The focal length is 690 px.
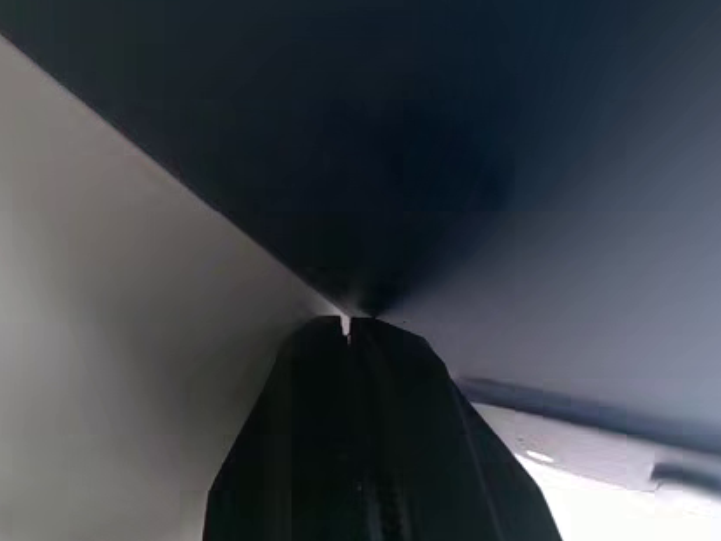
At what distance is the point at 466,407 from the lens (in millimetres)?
73

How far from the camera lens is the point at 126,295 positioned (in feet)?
0.25

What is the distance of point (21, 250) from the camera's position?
69 mm

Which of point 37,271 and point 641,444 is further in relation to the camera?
point 641,444

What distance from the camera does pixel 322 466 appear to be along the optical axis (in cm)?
6.3

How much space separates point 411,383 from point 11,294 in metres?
0.04

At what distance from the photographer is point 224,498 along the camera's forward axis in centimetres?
6.1

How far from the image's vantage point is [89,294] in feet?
0.24

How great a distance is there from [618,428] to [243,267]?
5.9 centimetres

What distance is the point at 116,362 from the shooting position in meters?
0.08

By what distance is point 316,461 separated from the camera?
6.3 centimetres

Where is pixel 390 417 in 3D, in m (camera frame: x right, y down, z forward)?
(0.003, 0.015, 0.068)

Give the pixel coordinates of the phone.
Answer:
(432, 86)

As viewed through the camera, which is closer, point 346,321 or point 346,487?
point 346,487

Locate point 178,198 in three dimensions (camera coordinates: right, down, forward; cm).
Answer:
(-2.1, -0.8, 7.8)
